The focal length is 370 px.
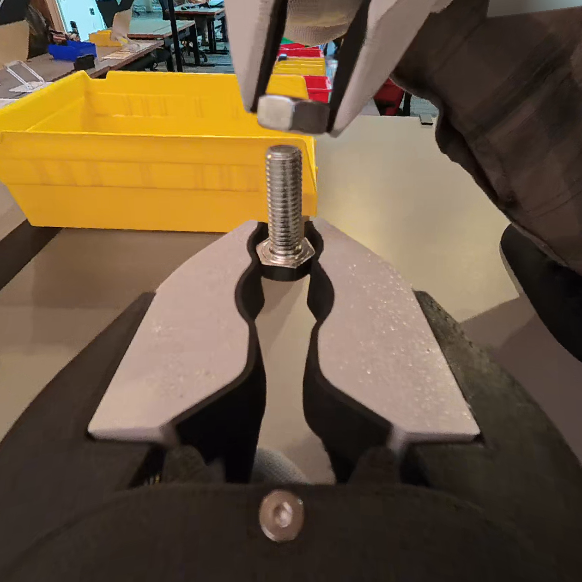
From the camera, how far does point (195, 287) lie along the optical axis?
94 mm

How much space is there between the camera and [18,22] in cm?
194.8

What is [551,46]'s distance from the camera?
0.602 ft

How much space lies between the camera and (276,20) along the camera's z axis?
7.8 centimetres

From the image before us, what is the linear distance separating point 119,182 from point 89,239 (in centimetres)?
7.5

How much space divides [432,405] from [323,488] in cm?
2.7

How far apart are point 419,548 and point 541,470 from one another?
0.03 meters

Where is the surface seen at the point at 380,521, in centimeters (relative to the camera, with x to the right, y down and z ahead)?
(1.1, 2.9, 5.2)

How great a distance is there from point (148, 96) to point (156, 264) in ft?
0.85

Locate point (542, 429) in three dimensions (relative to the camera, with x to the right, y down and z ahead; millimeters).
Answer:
(42, 23, 67)

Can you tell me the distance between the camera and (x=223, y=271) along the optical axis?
3.95 inches

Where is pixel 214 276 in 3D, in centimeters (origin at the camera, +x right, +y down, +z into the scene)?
(-2.1, -0.5, 9.8)

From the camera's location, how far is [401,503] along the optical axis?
2.10 inches

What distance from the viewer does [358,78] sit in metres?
0.08

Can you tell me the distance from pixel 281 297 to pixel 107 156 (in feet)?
0.61

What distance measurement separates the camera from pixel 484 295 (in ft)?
1.02

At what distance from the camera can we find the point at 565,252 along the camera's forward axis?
26.7 cm

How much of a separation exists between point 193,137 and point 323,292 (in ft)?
0.79
